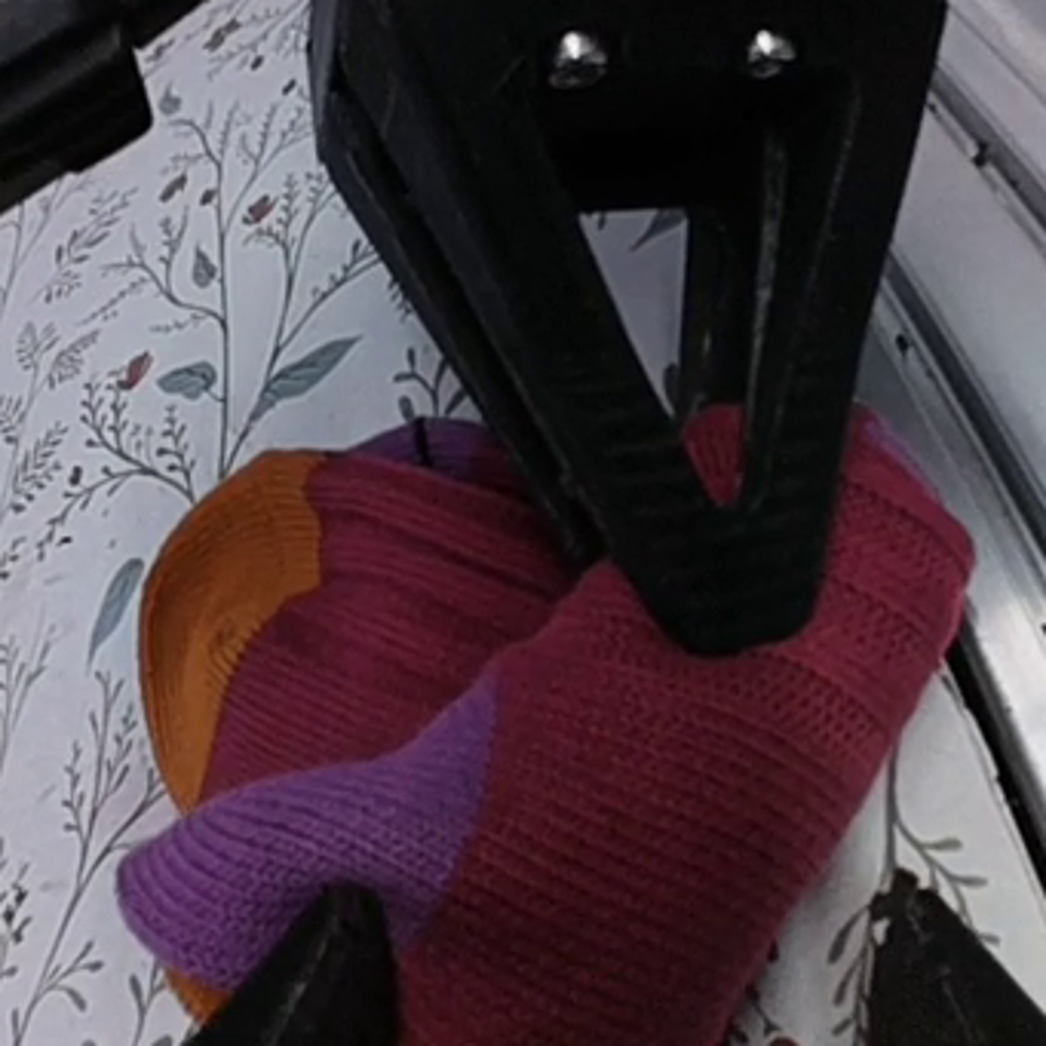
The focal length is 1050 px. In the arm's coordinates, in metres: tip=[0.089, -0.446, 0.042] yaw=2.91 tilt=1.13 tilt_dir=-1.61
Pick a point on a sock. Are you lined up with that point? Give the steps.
Sock: pixel (593, 842)
Going straight down, the gripper lands at: (626, 940)
Offset right in the image ~ -0.002 m
Offset up in the image ~ 0.009 m
Image right, in the arm's axes = (cos(yaw), sin(yaw)) = (cos(2.91), sin(2.91)) = (-0.973, 0.230)
Image up, in the arm's axes = (-sin(yaw), cos(yaw)) = (-0.230, -0.973)
Move = offset right * image right + offset up * image up = -0.002 * (-0.973, 0.230) + 0.009 * (-0.230, -0.973) = (0.000, -0.009) m
Target = tip + move = (0.089, -0.446) + (0.000, -0.009) = (0.089, -0.455) m
Distance to move = sqrt(0.000**2 + (-0.009)**2) = 0.009 m
Lined up (within 0.02 m)? 0.009 < 0.02, so yes
